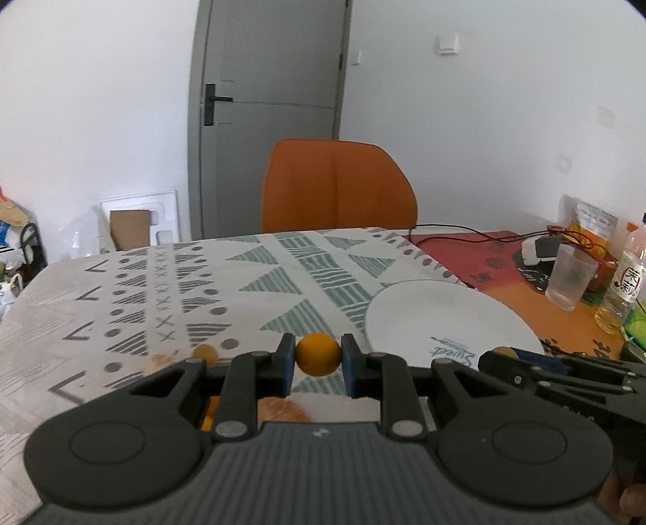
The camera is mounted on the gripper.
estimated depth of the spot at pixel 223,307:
0.34 m
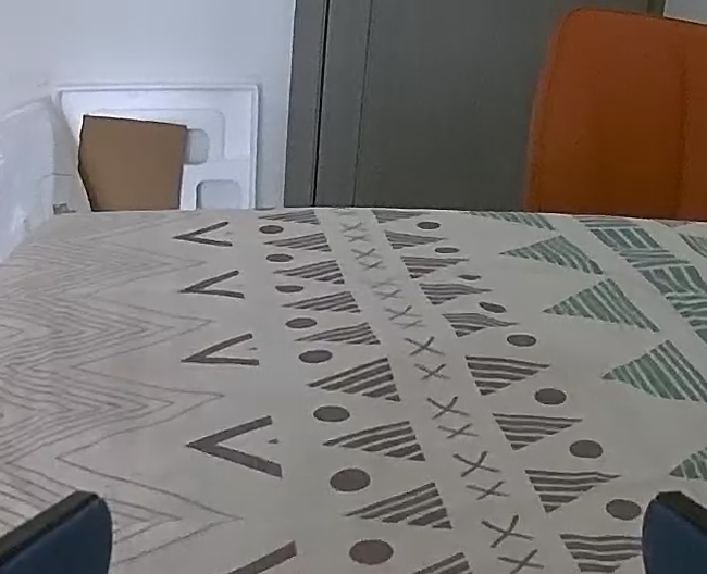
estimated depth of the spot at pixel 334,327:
0.50 m
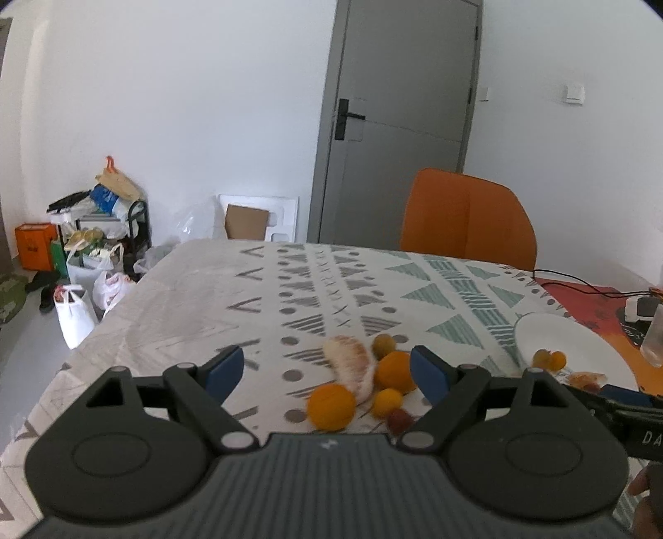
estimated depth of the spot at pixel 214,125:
1.48 m
